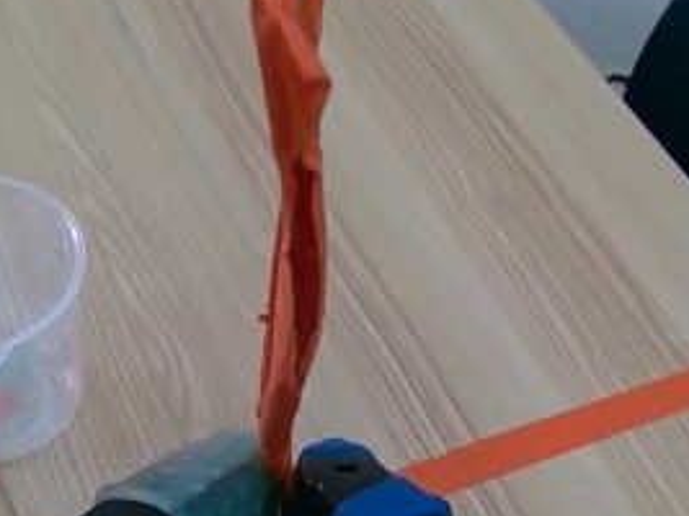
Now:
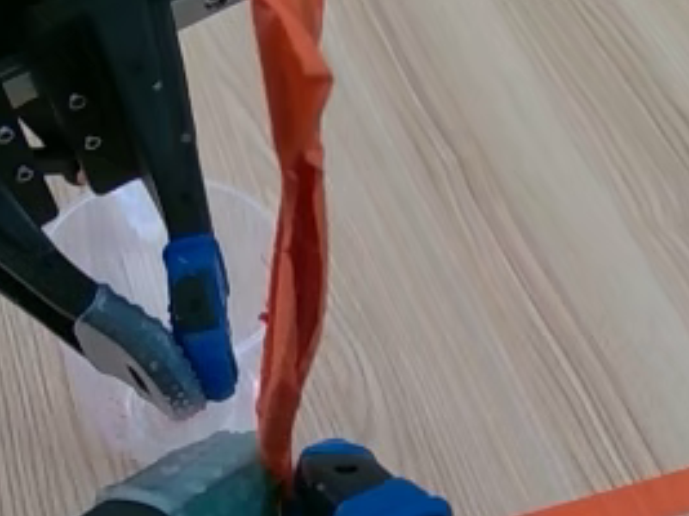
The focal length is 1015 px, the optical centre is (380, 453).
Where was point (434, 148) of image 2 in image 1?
[251, 143]
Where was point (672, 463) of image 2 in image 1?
[485, 428]
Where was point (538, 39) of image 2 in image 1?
[353, 37]
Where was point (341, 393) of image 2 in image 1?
[158, 381]
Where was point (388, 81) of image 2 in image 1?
[205, 81]
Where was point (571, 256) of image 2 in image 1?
[386, 239]
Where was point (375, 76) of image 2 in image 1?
[192, 77]
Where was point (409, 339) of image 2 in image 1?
[226, 325]
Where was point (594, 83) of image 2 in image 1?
[408, 77]
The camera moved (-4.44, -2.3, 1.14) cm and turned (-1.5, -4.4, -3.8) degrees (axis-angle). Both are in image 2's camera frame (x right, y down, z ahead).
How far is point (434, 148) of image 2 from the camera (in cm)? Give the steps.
Match in image 1: (251, 143)
Lens distortion: small
Without the rotation = (251, 143) rotated by (1.5, 4.4, 3.8) degrees = (350, 110)
Parallax in x = 350 - 434 = -84 px
Pixels from centre = 350 - 380 = -30 px
Depth = (focal length * move right - pixels from centre * move ahead) / parallax = (1015 * (-4.44) - (-30) * 1.14) / (-84) = (-4506.6 - (-34.2)) / (-84) = -4472.4 / (-84) = 53.2 cm
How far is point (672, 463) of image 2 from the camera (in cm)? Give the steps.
Match in image 1: (485, 428)
Lens distortion: small
Without the rotation = (485, 428) rotated by (1.5, 4.4, 3.8) degrees = (567, 411)
Parallax in x = 567 - 672 = -105 px
Pixels from centre = 567 - 380 = 187 px
Depth = (focal length * move right - pixels from centre * move ahead) / parallax = (1015 * (-4.44) - 187 * 1.14) / (-105) = (-4506.6 - 213.18) / (-105) = -4719.78 / (-105) = 45.0 cm
